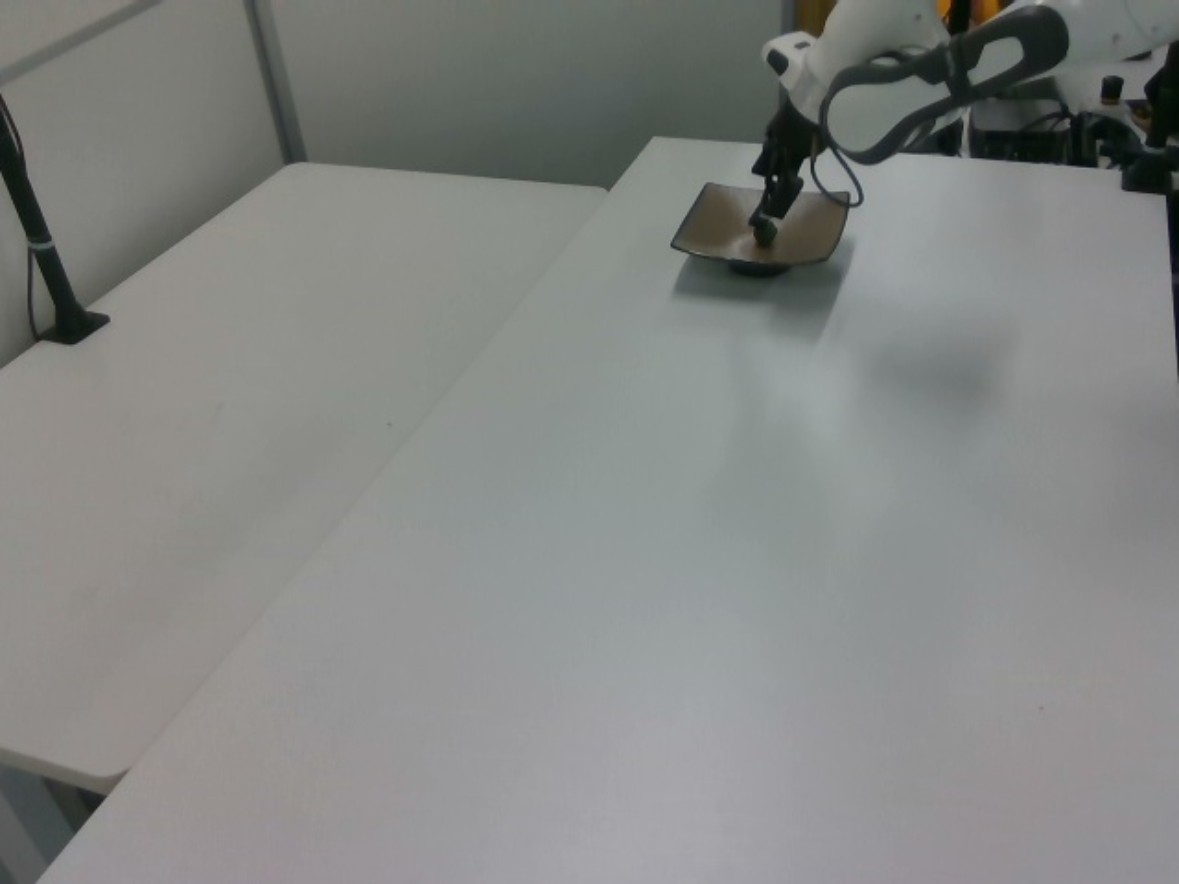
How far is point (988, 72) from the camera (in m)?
1.04
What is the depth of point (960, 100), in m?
1.07
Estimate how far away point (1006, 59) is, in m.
1.03
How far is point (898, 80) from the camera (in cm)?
110.2
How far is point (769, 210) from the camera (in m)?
1.37
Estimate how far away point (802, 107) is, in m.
1.28
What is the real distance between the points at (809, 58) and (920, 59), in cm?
20.0
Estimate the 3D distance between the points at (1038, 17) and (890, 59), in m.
0.18
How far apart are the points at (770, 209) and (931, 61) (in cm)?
32.3
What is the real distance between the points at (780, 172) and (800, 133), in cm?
6.4
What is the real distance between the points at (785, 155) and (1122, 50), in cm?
42.2
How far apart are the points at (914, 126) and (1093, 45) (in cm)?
17.5
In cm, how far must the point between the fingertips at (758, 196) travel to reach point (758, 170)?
4.3
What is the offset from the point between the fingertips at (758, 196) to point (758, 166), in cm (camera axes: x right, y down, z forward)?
0.2, -4.2, 1.5
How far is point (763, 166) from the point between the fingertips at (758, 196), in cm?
4.5
